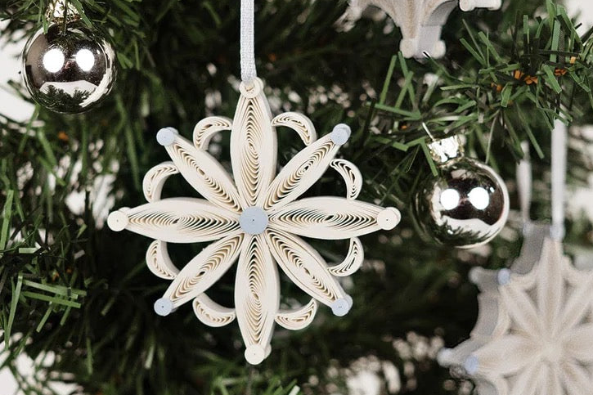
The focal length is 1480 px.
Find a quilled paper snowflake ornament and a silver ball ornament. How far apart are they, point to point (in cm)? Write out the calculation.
Quilled paper snowflake ornament: at (254, 209), depth: about 45.5 cm
Silver ball ornament: at (460, 202), depth: about 46.9 cm
Gap across the image: about 6.4 cm
Depth gap = 46.9 - 45.5 = 1.4 cm
Total distance = sqrt(gap across the image^2 + depth gap^2) = sqrt(6.4^2 + 1.4^2) = 6.6 cm
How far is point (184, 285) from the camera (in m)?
0.460
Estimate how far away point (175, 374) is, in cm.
53.1
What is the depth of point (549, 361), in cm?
53.1
